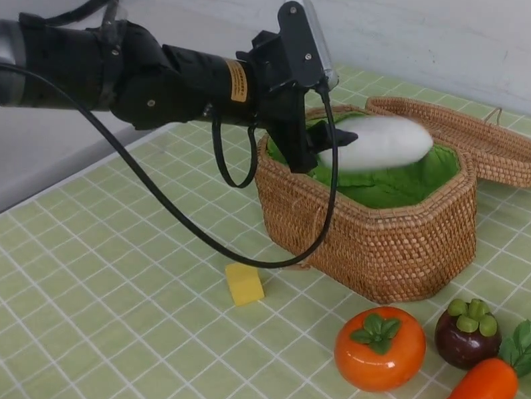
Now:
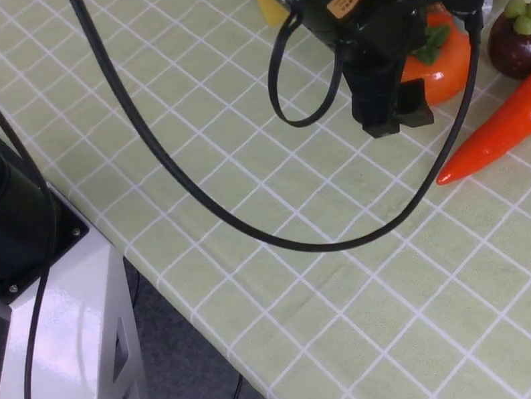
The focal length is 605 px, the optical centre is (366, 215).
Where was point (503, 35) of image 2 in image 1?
[447, 330]
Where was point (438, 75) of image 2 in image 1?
[390, 364]
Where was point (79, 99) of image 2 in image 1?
[40, 369]
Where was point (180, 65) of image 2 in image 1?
[146, 340]
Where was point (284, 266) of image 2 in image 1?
out of view
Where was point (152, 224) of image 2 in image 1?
out of view
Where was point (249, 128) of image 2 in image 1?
out of view
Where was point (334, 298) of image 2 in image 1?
out of view
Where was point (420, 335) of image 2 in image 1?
out of view
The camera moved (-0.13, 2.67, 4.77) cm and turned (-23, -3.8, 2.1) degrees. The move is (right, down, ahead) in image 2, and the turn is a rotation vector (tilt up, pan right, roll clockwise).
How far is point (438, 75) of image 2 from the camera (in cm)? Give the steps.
In image 1: (390, 364)
Lens distortion: small
Without the rotation = (390, 364) rotated by (23, 3.8, -2.1) degrees = (431, 116)
Disparity in y = 116 - 75 = 41 px
Pixels from centre = 116 - 215 = -99 px
Depth = (focal length × move down - pixels from centre × move ahead) / disparity = (605 × 2.67 - (-99) × 4.77) / 41 = (1615.35 - (-472.23)) / 41 = 2087.58 / 41 = 50.9 cm
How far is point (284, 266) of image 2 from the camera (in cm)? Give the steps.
In image 1: out of view, so can't triangulate
Depth by eye ≈ 50.8 cm
